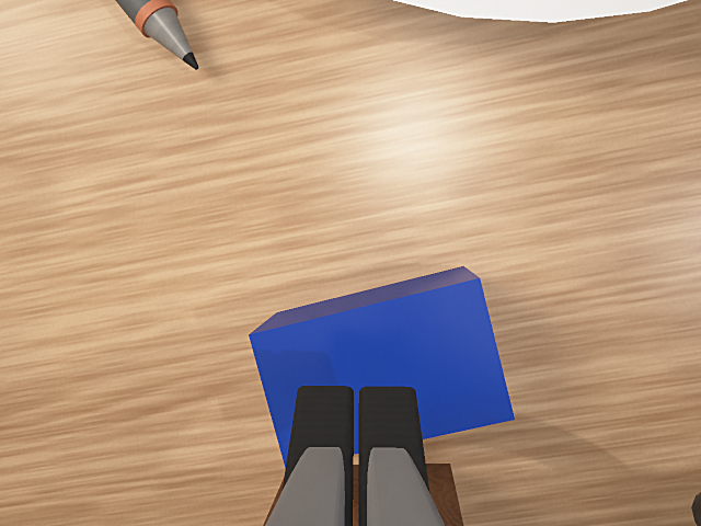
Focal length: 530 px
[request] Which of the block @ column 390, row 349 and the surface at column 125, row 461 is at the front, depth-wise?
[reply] block @ column 390, row 349
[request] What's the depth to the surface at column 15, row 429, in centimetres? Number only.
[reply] 15.3
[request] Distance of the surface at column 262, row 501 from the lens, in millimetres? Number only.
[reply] 148
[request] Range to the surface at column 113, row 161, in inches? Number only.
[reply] 5.7
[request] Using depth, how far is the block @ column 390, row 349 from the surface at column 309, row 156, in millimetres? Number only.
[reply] 56
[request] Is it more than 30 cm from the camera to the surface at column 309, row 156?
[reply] no
